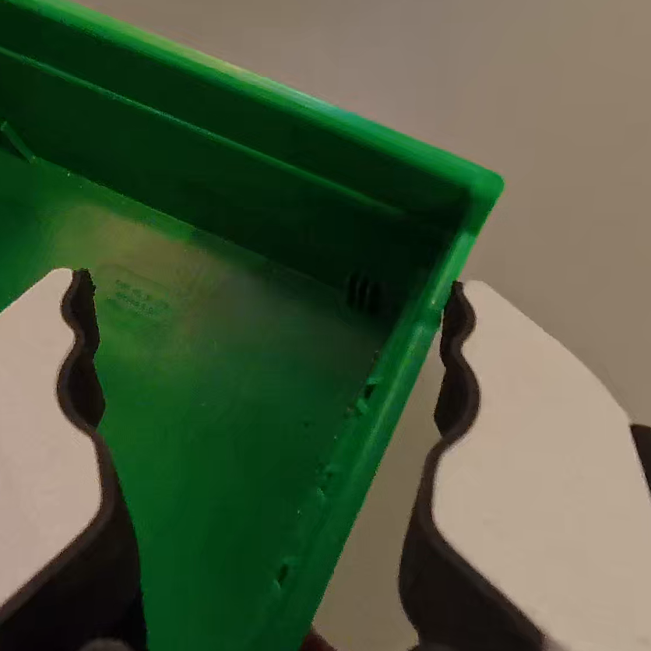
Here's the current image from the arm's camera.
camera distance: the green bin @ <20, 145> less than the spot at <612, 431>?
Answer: no
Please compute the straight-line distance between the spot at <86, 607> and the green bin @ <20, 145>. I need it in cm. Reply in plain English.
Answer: Straight-line distance, the spot at <86, 607> to the green bin @ <20, 145>: 23.0 cm.
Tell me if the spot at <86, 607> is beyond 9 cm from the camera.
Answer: no
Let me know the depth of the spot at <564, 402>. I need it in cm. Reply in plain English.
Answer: Seen from the camera, the spot at <564, 402> lies at a depth of 9.5 cm.
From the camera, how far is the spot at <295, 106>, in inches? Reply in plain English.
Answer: Looking through the camera, the spot at <295, 106> is about 5.9 in away.
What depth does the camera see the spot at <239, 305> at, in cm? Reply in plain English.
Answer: In camera coordinates, the spot at <239, 305> has a depth of 24.2 cm.
